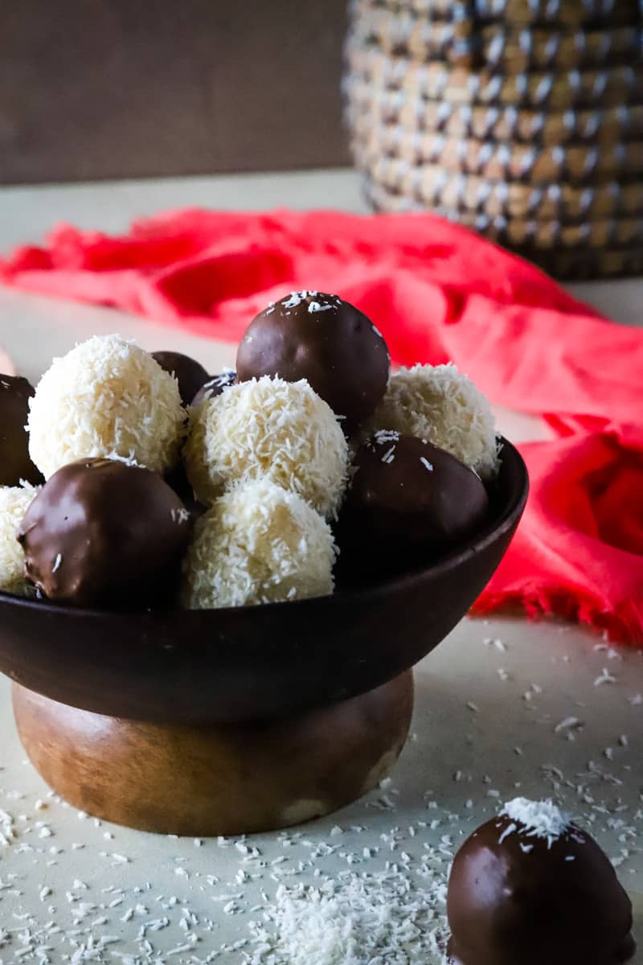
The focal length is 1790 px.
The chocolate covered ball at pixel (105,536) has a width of 1.3 in.
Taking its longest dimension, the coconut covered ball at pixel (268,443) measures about 1.3 in.
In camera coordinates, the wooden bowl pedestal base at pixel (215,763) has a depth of 15.1 in.
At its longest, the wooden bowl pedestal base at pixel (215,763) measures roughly 3.1 in.
